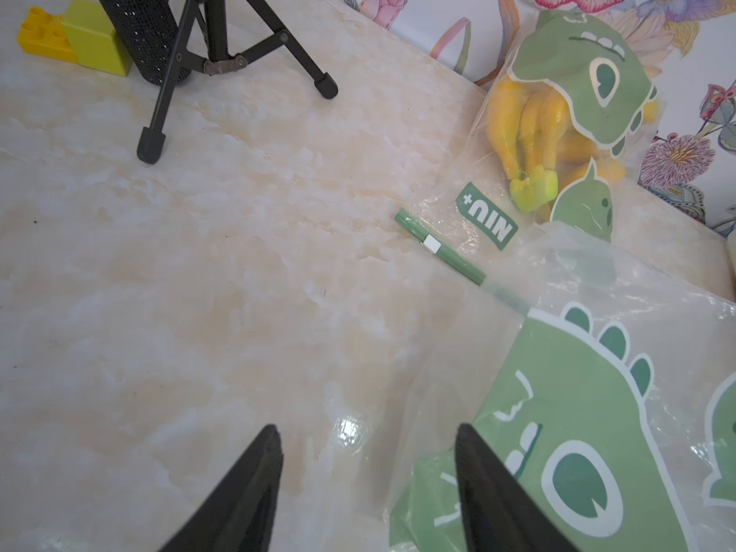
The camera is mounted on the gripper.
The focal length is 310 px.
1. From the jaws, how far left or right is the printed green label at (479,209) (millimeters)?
right by 95
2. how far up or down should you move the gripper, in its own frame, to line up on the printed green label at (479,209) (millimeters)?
up by 10
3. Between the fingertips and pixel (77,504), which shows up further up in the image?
the fingertips
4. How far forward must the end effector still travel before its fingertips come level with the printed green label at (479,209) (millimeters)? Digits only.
198
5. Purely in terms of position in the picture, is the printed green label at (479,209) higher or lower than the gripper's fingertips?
higher
